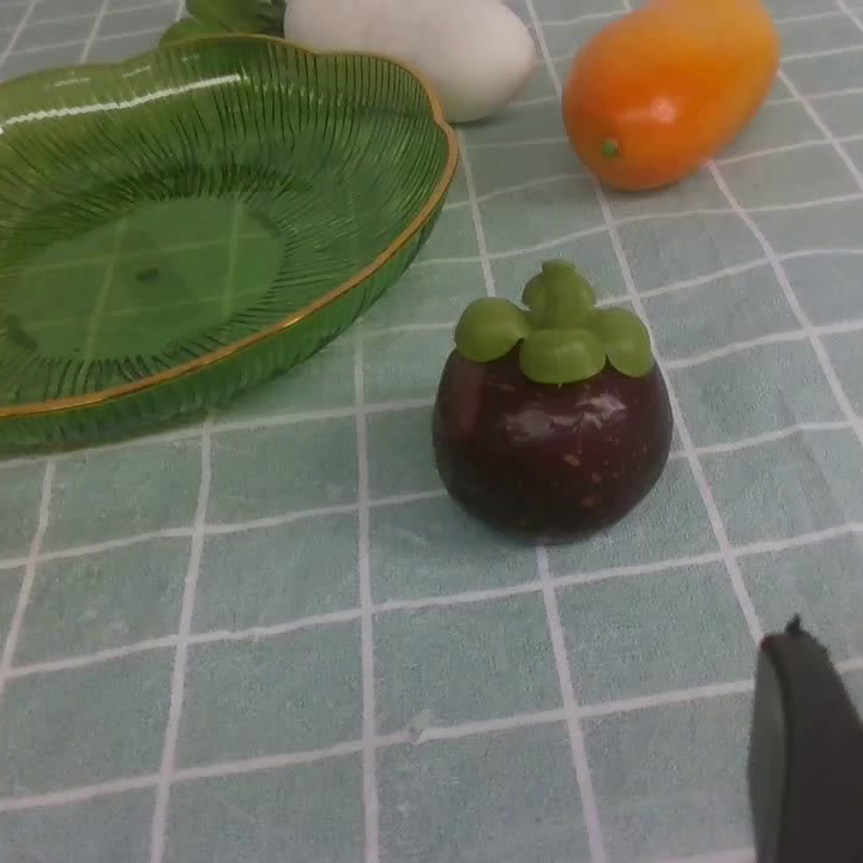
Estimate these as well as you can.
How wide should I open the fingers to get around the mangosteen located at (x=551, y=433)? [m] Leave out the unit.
0.060
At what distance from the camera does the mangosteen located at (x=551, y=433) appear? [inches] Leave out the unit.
10.3
